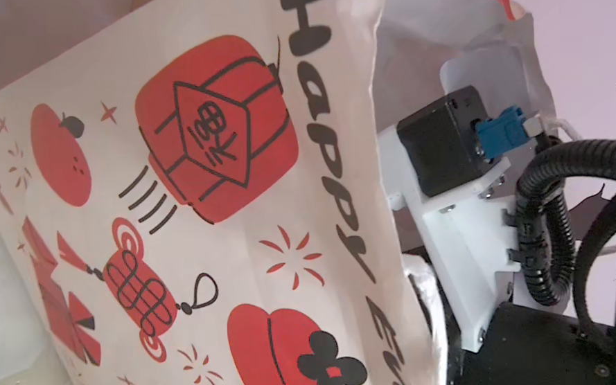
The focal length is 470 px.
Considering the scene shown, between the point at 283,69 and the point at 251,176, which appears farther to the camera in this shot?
the point at 251,176

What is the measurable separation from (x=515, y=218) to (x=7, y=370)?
0.289 metres

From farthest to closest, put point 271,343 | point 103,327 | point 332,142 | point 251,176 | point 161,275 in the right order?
1. point 103,327
2. point 161,275
3. point 271,343
4. point 251,176
5. point 332,142

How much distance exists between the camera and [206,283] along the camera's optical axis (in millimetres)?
181

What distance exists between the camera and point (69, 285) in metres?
0.249

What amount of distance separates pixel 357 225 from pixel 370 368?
0.050 meters

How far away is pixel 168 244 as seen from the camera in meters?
0.185

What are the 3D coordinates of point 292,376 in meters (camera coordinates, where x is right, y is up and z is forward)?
(-0.005, -0.065, 0.172)

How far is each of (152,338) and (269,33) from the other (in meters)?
0.149

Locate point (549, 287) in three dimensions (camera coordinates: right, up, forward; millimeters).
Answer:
(99, -36, 176)

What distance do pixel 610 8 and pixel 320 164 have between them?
0.663 m

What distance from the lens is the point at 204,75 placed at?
0.481 feet

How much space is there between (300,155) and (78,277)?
159mm

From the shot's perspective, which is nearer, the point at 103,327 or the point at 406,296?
the point at 406,296

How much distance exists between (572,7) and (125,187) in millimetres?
672

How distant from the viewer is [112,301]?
0.228 meters

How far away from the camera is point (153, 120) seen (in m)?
0.167

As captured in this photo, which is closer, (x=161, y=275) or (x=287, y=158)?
(x=287, y=158)

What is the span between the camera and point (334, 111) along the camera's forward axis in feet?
0.397

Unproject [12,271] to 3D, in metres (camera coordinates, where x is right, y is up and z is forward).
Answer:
(-0.167, -0.044, 0.290)

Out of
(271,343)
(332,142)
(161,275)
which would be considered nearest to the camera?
(332,142)

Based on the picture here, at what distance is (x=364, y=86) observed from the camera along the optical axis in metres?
0.114

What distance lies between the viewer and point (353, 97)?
0.381ft
